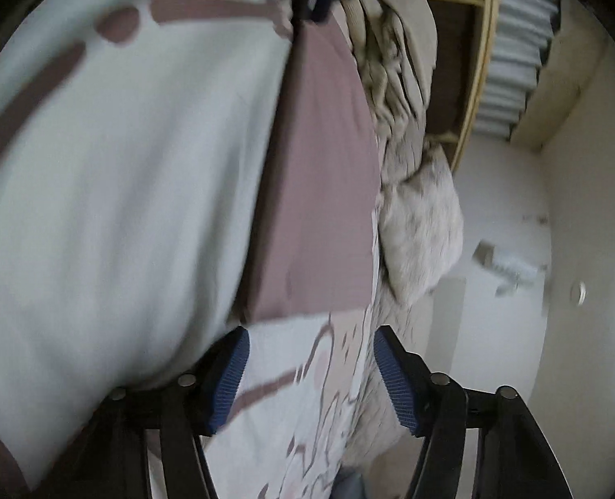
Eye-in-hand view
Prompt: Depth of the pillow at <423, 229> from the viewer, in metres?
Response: Approx. 0.614 metres

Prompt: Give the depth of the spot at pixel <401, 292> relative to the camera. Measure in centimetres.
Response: Approx. 69.2 centimetres

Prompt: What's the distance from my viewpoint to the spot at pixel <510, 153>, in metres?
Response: Approx. 1.050 metres

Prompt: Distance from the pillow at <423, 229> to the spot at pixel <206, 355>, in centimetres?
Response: Approx. 63.8 centimetres

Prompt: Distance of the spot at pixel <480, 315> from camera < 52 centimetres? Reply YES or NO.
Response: NO

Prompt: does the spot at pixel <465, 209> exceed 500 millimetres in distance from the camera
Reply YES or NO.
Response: YES

